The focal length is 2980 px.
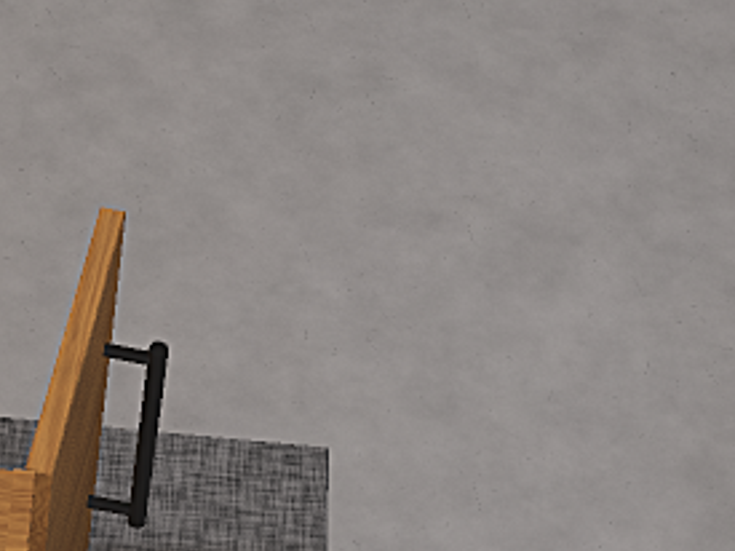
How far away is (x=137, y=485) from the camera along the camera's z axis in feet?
5.645

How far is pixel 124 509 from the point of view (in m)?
1.742

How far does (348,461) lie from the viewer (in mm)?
2869

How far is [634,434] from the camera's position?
2.943 meters

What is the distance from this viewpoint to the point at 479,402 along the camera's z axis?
2.943 m
